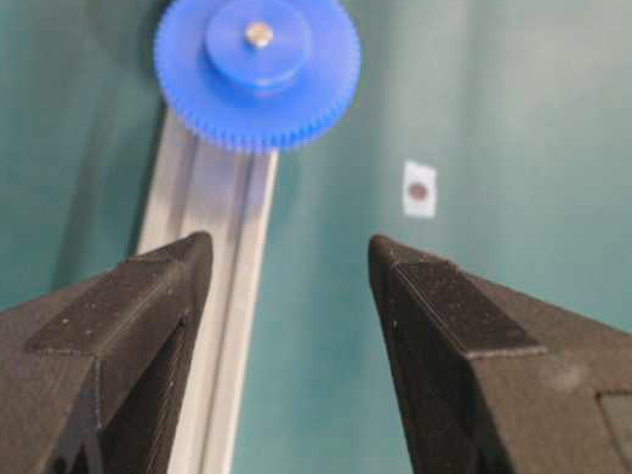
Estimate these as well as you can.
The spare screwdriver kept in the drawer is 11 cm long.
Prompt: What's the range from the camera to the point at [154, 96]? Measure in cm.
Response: 45.6 cm

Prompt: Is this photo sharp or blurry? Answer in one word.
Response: Blurry

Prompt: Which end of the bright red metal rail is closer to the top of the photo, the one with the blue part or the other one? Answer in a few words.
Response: The blue part's end, but the rail is silver

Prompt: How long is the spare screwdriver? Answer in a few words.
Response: 11 cm

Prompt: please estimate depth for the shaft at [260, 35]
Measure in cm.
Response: 37.8 cm

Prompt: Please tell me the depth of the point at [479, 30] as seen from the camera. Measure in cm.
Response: 49.7 cm

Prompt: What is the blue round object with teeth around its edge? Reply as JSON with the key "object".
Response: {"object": "gear"}

